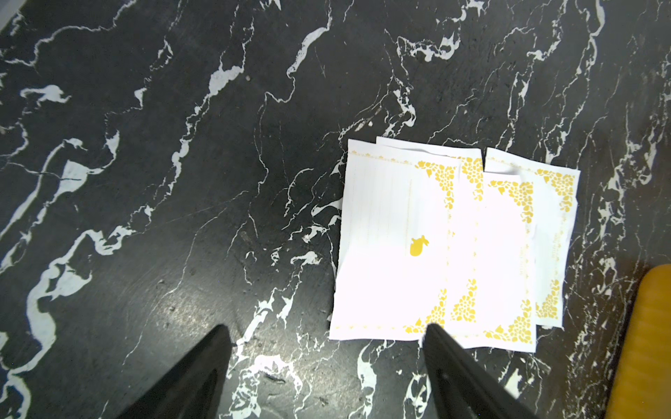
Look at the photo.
The lateral offset of the stationery paper at pixel (399, 203) from the gripper fingertips is 5.8 cm to the right.
From where the picture was taken, the stationery paper at pixel (399, 203) is about 19.0 cm away.
